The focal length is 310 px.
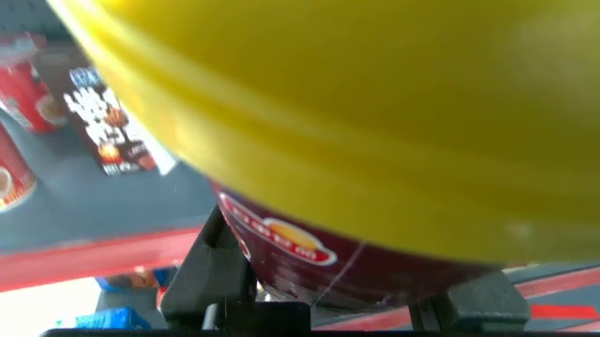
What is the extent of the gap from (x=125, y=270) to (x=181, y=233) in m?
0.070

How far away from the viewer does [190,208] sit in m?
0.334

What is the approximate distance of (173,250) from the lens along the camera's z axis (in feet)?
1.053

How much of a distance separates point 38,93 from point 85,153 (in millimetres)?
91

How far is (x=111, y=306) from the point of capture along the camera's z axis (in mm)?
615

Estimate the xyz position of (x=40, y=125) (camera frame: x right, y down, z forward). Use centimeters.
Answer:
(-33.9, -6.1, 40.8)

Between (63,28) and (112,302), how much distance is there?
504 millimetres

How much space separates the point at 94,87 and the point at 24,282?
20.3cm

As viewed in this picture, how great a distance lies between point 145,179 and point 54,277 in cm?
12.8

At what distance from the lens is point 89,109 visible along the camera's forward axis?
0.300 meters

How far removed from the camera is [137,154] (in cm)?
34.9

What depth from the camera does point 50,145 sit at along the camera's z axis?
398 mm

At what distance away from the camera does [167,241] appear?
0.317m

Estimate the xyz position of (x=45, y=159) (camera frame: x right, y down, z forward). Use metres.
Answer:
(-0.311, -0.015, 0.381)

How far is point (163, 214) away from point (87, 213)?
0.263ft

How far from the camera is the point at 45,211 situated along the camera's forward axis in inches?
12.96

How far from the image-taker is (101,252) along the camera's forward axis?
1.014 feet

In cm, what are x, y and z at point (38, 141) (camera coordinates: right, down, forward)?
(-33.7, -3.9, 40.2)
